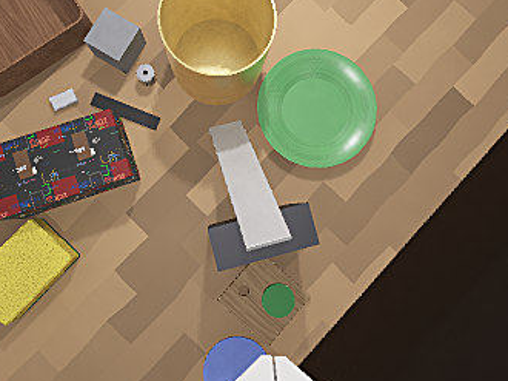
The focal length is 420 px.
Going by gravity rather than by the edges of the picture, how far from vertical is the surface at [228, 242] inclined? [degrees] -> 90
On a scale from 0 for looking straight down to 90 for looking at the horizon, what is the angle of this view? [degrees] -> 6
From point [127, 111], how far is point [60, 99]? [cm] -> 8.6
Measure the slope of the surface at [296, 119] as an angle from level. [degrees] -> 0
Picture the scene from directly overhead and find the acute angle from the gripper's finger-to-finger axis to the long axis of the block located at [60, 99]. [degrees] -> 28
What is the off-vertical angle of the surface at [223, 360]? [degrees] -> 90
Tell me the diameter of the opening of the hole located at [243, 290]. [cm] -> 1.4
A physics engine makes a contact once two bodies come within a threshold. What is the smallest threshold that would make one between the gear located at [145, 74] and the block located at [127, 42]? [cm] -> 1.5
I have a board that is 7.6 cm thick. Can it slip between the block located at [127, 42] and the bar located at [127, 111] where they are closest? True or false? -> False.
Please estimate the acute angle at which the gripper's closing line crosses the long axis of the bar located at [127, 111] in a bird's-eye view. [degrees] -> 20
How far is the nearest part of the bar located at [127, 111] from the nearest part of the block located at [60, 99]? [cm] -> 1.5
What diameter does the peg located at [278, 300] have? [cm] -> 4.2
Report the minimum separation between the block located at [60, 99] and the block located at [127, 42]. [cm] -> 5.5
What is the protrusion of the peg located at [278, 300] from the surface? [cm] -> 0.9
